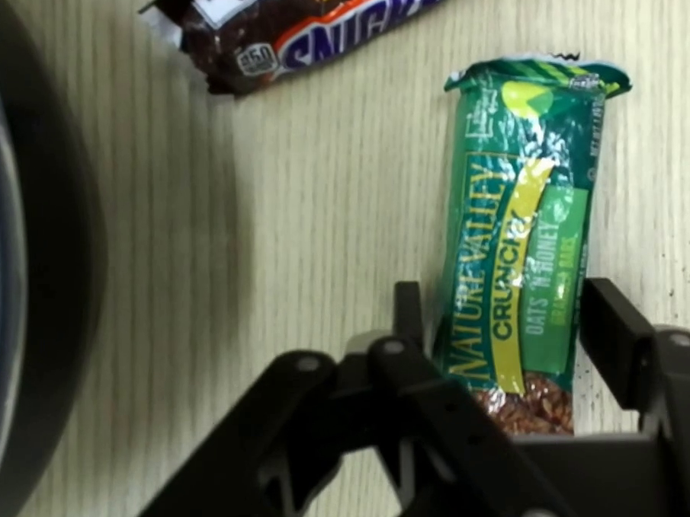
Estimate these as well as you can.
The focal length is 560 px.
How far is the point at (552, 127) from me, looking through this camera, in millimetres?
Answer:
About 149 millimetres
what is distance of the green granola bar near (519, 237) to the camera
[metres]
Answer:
About 0.151 metres
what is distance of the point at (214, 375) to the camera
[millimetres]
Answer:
About 189 millimetres
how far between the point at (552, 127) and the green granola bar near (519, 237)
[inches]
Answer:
About 1.2 inches
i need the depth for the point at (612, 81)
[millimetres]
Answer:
About 154 millimetres
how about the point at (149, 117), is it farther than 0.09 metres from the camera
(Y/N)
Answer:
Y
